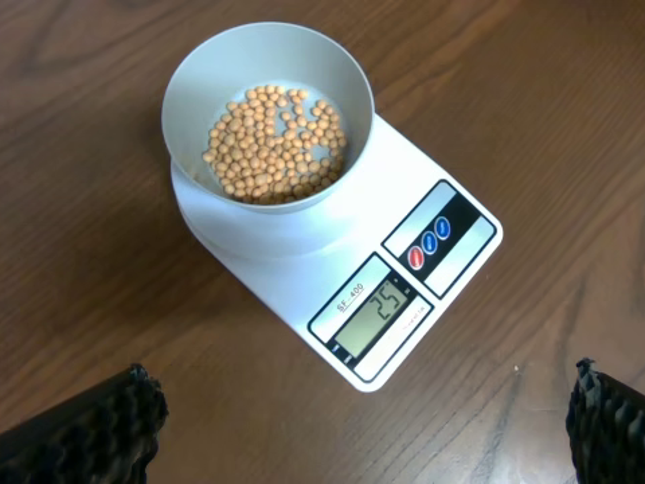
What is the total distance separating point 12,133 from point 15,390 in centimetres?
18.6

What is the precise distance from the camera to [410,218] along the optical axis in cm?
29.8

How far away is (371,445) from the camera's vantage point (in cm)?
28.0

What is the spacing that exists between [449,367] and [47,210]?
0.999 ft

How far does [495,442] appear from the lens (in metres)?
0.28

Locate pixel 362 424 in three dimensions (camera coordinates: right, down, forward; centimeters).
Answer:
(2.6, 11.9, 28.4)

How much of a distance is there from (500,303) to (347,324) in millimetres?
113

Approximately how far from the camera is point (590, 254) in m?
0.31

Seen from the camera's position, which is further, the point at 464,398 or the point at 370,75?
the point at 370,75

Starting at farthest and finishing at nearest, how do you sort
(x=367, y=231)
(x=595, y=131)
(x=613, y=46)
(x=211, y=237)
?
(x=613, y=46)
(x=595, y=131)
(x=367, y=231)
(x=211, y=237)

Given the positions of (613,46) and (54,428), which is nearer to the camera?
(54,428)

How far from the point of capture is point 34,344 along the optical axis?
12.01 inches

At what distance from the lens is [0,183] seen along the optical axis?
0.34 metres

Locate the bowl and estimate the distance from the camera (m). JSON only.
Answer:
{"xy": [270, 148], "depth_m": 0.289}

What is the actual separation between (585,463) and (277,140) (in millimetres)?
248

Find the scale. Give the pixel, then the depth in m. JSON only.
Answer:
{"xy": [397, 160], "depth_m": 0.308}

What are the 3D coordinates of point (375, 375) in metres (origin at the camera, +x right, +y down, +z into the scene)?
(0.034, 0.086, 0.277)

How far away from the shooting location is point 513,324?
297mm

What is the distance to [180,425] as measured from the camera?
0.29 metres
